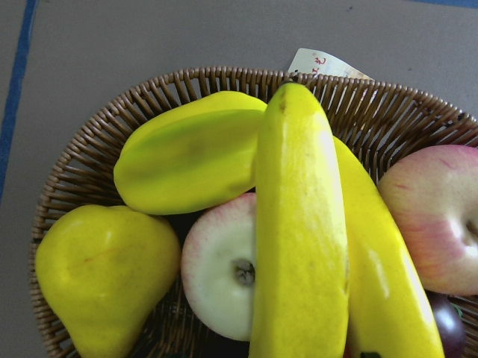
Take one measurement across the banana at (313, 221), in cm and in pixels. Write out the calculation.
Actual size ≈ 3.5 cm
Endpoints: (257, 219), (344, 223)
Size in pixels = sqrt((344 - 257)^2 + (223 - 219)^2) = 87 px
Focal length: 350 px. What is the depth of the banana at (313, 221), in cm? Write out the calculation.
Depth = focal length * actual size / size in pixels = 350 * 3.5 / 87 = 14.1 cm
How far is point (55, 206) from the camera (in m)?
0.21
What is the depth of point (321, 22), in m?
0.26
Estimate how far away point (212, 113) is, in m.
0.18
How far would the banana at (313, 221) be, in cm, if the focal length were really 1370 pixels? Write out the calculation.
Depth = focal length * actual size / size in pixels = 1370 * 3.5 / 87 = 55.1 cm
